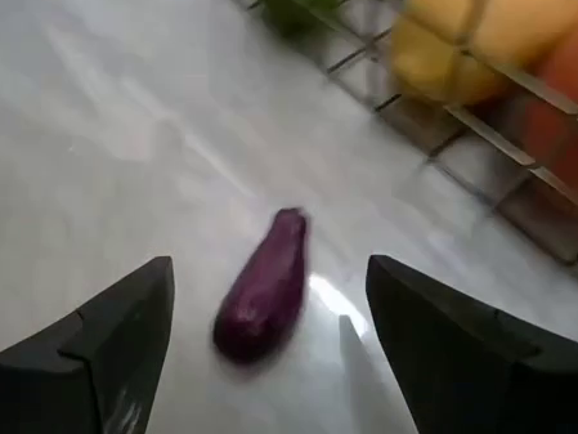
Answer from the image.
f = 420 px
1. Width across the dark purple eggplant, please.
roughly 2.4 cm
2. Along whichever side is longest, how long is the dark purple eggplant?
roughly 5.1 cm
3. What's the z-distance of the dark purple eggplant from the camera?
roughly 13.6 cm
